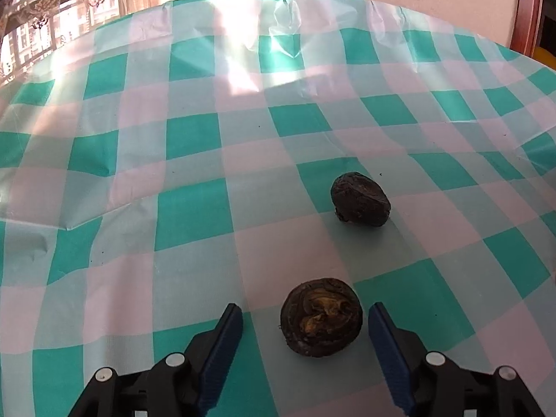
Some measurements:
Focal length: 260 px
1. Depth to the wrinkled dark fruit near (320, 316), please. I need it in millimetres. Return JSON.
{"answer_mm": 105}
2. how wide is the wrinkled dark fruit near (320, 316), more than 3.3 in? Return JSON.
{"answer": false}
